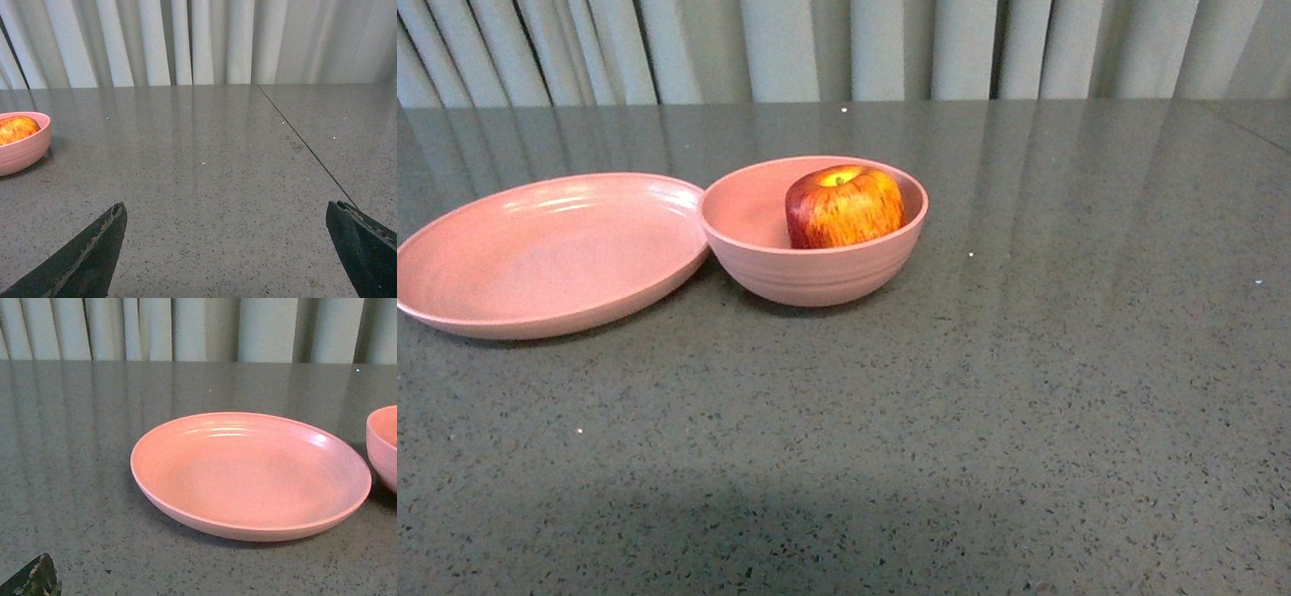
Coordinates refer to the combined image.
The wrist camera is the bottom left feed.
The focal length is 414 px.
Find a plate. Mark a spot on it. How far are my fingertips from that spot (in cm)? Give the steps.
Where the fingertips would meet: pixel (220, 559), depth ≈ 10.2 cm
Plate: pixel (249, 477), depth ≈ 36.5 cm
Forward = object depth - fingertip depth = 36.5 - 10.2 = 26.3 cm
Right of the fingertips ≈ 4.8 cm
Down from the fingertips ≈ -1.7 cm
Straight-line distance = √(forward² + right² + down²) = √(26.3² + 4.8² + (-1.7)²) = 26.8 cm
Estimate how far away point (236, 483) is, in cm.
35.7
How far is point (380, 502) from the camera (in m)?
0.34
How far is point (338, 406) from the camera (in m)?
0.56
